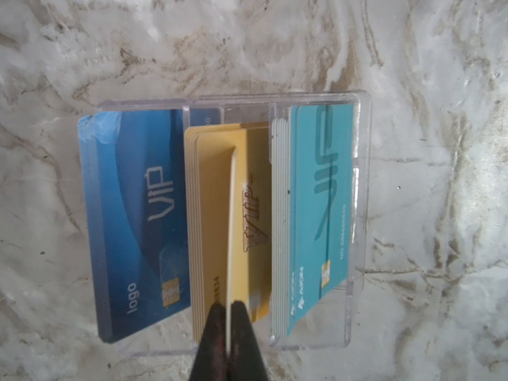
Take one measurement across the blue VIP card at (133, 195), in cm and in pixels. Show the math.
Actual size ≈ 8.5 cm
Edge pixels: (130, 111), (138, 330)
Size in pixels = √((138 - 130)² + (330 - 111)²) = 219 px
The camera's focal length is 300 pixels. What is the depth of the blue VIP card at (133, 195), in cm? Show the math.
Distance = focal length × actual size / size in pixels = 300 × 8.5 / 219 = 11.6 cm
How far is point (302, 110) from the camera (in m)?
0.113
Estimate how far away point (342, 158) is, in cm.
14.0
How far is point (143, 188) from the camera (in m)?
0.117
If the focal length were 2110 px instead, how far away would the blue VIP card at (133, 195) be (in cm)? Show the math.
Distance = focal length × actual size / size in pixels = 2110 × 8.5 / 219 = 81.9 cm
